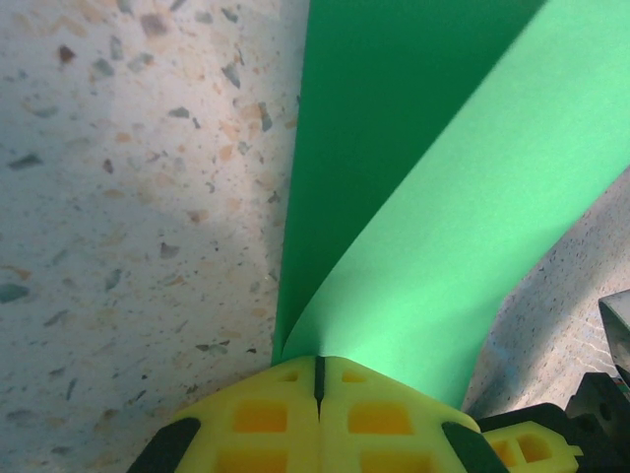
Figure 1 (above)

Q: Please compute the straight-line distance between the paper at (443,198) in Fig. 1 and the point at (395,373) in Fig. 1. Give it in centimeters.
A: 5.8cm
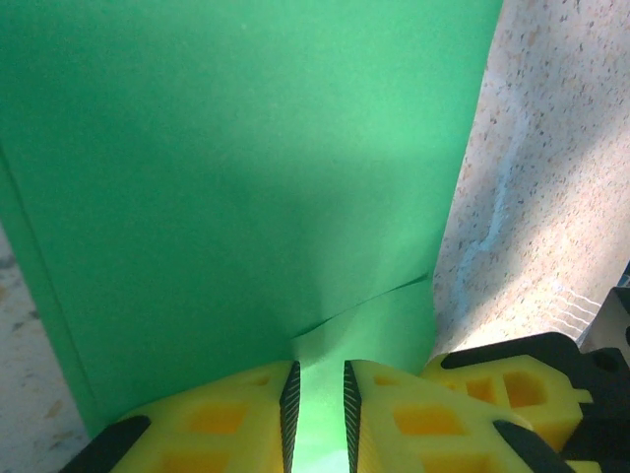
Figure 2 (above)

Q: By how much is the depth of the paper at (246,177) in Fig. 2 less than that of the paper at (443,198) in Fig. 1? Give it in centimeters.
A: 2.2cm
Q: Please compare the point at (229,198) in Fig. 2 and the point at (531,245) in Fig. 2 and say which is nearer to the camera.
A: the point at (229,198) in Fig. 2
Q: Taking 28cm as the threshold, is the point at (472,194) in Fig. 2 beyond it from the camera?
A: no
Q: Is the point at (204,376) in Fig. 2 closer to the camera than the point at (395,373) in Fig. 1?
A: yes
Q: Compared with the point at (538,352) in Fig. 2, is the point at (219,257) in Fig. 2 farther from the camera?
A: no
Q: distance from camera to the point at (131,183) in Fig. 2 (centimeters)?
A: 5.3cm
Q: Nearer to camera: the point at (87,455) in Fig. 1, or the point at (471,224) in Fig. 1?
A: the point at (87,455) in Fig. 1
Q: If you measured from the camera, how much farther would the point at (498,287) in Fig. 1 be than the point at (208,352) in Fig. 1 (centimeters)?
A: 6.1cm
